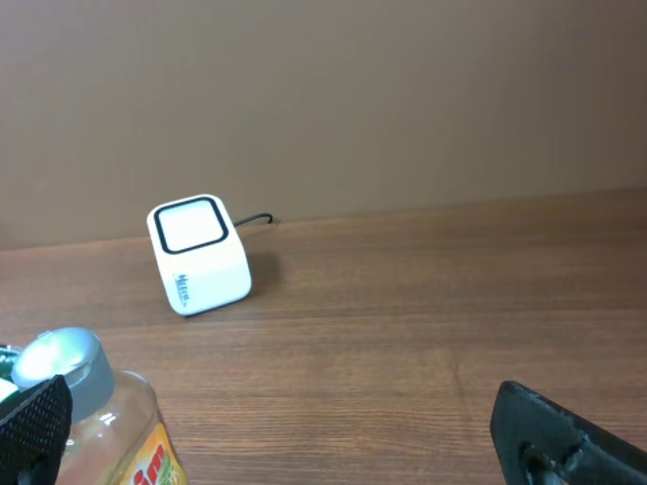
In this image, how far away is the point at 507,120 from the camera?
561mm

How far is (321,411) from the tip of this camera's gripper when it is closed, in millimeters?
245

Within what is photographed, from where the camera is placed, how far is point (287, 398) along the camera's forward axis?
1.104 feet

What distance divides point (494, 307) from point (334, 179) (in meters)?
0.276

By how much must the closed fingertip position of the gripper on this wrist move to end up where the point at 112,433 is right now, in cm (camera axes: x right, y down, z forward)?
(-7.2, 4.0, 6.7)

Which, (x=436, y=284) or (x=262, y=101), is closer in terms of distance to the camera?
(x=436, y=284)

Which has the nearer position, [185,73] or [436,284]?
[436,284]

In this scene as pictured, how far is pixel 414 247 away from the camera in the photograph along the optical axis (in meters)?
0.527

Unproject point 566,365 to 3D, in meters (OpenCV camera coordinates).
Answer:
(0.180, 0.092, 0.341)

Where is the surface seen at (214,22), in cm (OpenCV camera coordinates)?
(-13.0, -26.4, 51.1)

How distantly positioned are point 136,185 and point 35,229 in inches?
7.82

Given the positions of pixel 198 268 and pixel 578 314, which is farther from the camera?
pixel 198 268

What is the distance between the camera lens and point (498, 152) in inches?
22.86

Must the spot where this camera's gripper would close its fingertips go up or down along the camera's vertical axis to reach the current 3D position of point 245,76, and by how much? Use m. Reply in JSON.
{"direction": "up", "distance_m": 0.243}

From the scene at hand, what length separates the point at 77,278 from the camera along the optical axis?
551mm

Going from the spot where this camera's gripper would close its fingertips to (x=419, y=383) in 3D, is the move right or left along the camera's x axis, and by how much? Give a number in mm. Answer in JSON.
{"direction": "right", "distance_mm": 81}

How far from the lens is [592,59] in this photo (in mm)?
527

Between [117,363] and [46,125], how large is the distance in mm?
383

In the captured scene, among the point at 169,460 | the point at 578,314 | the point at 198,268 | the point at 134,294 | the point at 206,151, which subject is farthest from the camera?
the point at 206,151

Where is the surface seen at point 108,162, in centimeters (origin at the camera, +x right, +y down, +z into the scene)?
(-30.7, -11.5, 59.6)

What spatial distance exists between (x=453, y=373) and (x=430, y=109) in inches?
13.43

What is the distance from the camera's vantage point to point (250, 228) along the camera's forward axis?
2.066 feet

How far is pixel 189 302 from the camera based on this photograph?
441 millimetres

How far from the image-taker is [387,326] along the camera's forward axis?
1.318 ft

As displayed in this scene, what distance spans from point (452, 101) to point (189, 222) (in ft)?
1.147

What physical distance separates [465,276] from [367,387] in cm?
18.0

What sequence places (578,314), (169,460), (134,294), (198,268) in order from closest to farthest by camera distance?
(169,460) → (578,314) → (198,268) → (134,294)
